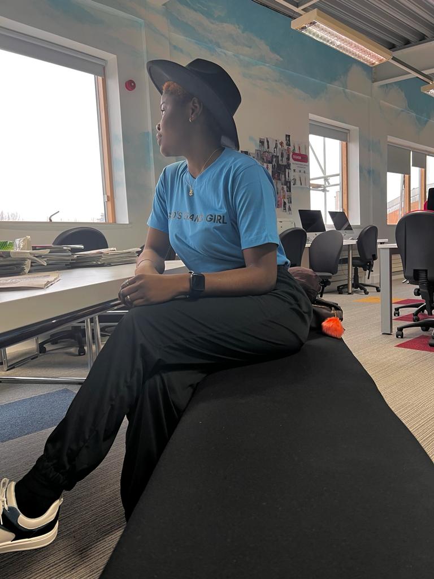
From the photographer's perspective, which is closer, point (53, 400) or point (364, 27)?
point (53, 400)

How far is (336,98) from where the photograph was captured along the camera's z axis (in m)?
6.66

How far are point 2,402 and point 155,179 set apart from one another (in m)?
2.74

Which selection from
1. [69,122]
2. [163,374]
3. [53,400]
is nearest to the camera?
[163,374]

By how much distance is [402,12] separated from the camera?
5.67 m

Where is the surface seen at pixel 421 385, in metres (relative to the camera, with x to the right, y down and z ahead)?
(1.07, 0.50, 2.20)

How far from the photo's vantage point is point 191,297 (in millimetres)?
1014

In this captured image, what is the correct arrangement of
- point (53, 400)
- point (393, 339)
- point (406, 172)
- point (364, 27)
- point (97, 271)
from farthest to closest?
point (406, 172)
point (364, 27)
point (393, 339)
point (53, 400)
point (97, 271)

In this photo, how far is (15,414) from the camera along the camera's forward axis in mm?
1991

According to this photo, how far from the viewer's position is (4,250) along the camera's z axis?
1048 millimetres

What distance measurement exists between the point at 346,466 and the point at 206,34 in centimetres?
528

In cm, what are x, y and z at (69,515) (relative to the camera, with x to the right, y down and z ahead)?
(-43, 65, 122)

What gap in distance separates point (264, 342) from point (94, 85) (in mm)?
3879

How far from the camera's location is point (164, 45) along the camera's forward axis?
4.27 meters

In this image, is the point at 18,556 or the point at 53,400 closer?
the point at 18,556

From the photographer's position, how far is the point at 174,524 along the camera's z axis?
566 mm

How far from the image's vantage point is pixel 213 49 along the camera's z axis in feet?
16.2

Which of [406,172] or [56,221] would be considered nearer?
[56,221]

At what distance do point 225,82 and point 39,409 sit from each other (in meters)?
1.68

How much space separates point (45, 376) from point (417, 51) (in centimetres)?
749

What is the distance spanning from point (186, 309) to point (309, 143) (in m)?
5.91

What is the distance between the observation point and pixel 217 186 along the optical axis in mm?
1177

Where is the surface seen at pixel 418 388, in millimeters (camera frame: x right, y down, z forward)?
(1027, 506, 2152)
